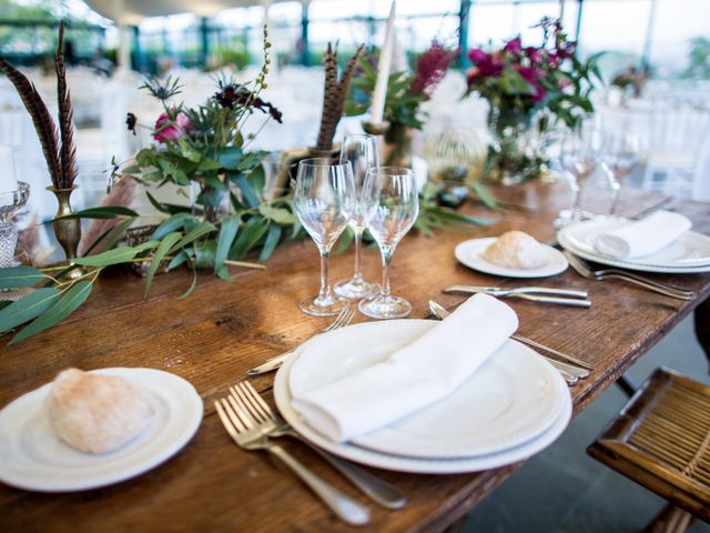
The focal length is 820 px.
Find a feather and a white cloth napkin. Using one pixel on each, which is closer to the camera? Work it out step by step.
Feather: pixel (64, 120), depth ≈ 102.1 cm
White cloth napkin: pixel (411, 372), depth ≈ 76.9 cm
Compare the depths: 76.9 < 102.1
Closer to the camera: white cloth napkin
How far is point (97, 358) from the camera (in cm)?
88.9
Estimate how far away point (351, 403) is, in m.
0.70
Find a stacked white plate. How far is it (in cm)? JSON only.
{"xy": [445, 426], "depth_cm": 72.4}
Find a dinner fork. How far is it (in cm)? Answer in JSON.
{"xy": [334, 461], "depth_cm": 69.9}
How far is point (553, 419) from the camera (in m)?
0.72
